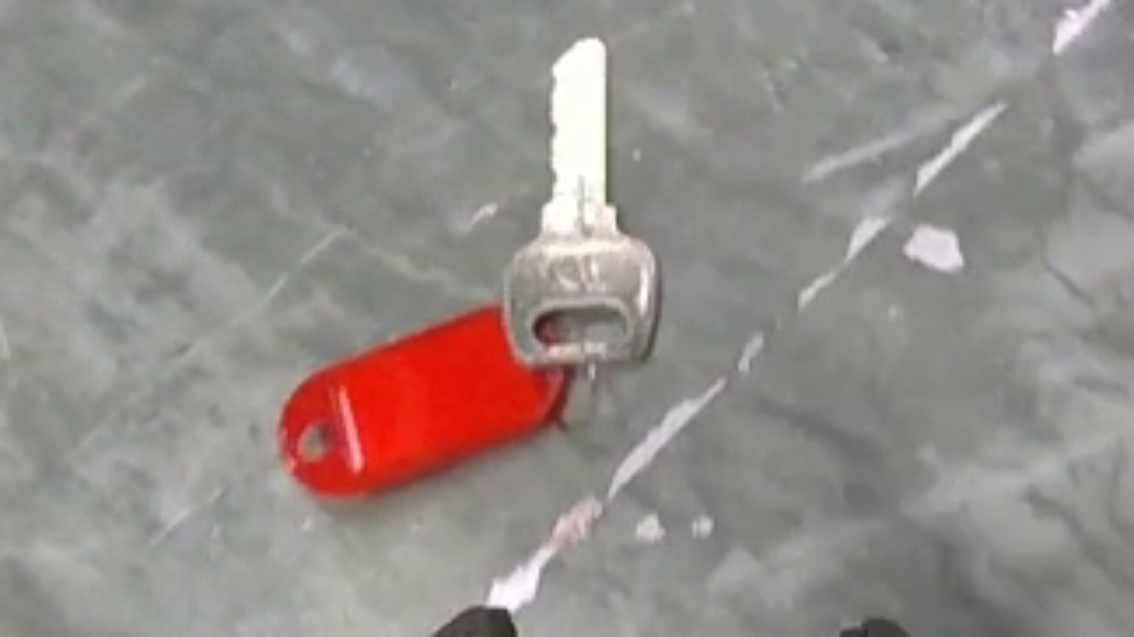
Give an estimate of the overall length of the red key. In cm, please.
4.2 cm

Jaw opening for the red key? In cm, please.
2.2 cm

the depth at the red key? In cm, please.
21.7 cm

